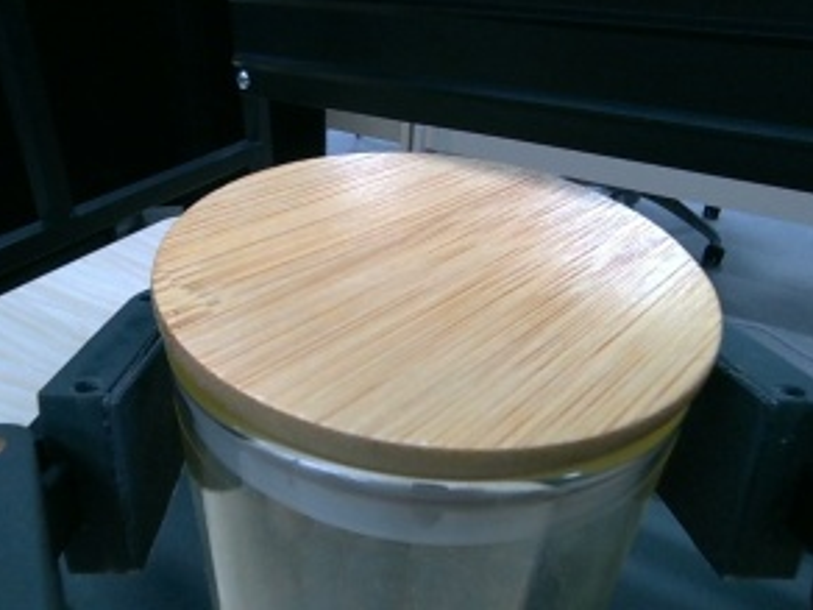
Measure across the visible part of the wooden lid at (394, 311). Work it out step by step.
Real span ~ 6.7 cm
Edge pixels: (155, 283), (716, 349)
Apparent span = sqrt((716 - 155)**2 + (349 - 283)**2) = 565 px
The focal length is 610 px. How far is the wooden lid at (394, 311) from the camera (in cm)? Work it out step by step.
Distance = focal length * real span / apparent span = 610 * 6.7 / 565 = 7.2 cm
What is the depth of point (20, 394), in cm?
35.4
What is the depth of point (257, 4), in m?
0.280
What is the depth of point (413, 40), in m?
0.249
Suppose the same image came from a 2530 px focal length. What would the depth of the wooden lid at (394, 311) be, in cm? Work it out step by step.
Distance = focal length * real span / apparent span = 2530 * 6.7 / 565 = 30.0 cm
